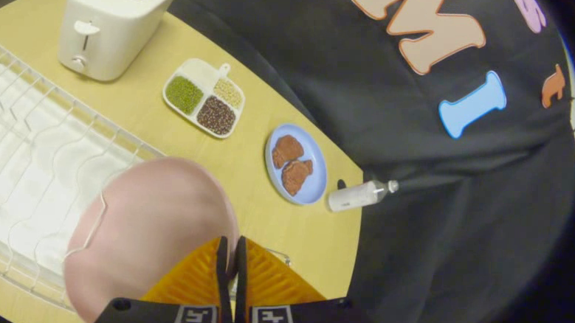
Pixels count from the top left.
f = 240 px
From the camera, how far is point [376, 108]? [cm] 75.1 cm.
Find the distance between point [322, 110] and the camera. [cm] 81.3 cm.
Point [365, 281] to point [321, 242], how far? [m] 0.496 m.
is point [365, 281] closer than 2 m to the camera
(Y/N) Y.
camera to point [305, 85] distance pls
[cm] 75.2 cm.
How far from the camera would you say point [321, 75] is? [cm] 71.0 cm.
